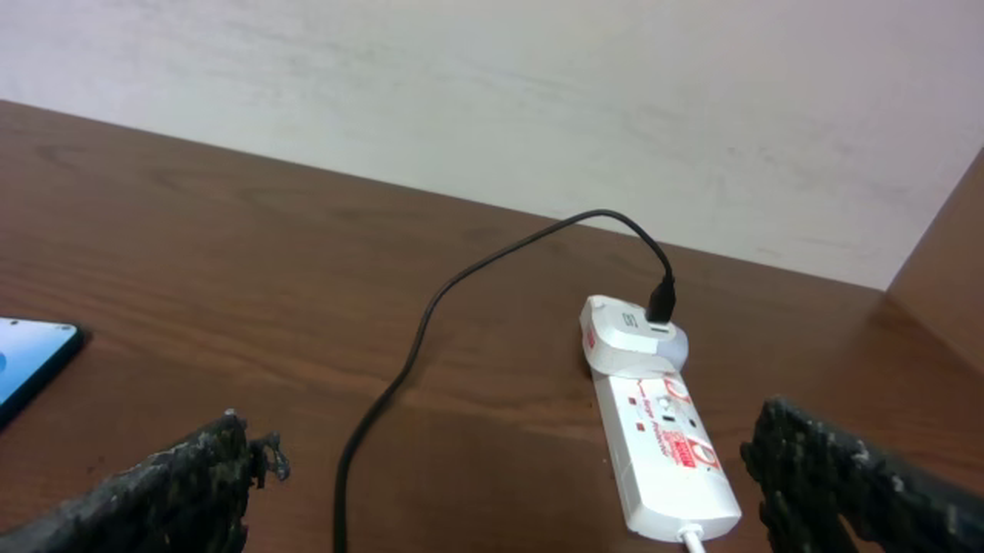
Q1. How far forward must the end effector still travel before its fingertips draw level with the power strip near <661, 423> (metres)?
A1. 0.181 metres

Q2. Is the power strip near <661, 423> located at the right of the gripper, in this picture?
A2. Yep

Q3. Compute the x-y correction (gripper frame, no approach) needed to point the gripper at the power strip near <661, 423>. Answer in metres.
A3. Right by 0.112 metres and down by 0.150 metres

